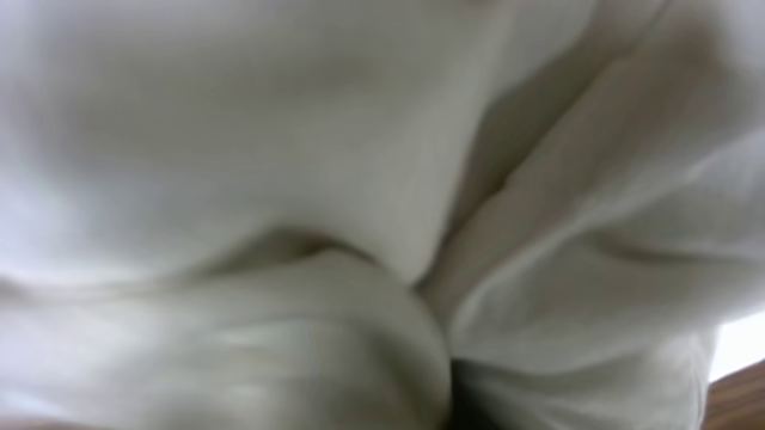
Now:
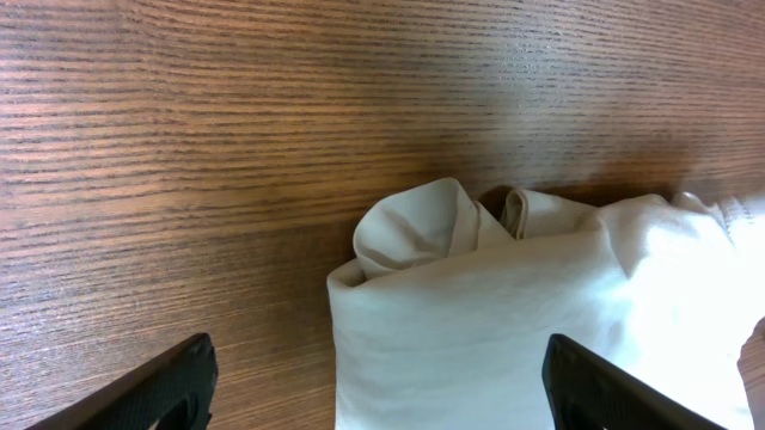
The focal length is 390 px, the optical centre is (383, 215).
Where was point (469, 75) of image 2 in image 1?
out of view
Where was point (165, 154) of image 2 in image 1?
out of view
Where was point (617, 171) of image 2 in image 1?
out of view
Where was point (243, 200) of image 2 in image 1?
out of view
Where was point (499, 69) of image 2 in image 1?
out of view
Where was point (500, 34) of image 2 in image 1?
out of view
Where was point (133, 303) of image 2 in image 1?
out of view
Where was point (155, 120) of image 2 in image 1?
out of view
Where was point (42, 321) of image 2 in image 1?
out of view
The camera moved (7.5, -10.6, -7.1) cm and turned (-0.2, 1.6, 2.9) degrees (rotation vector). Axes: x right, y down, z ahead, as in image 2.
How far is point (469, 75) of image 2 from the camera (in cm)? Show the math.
Same point in image 1: out of view, so can't triangulate
Depth by eye ≈ 14.0 cm
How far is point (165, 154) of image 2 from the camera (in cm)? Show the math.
Same point in image 1: out of view, so can't triangulate
Depth by eye ≈ 11.2 cm
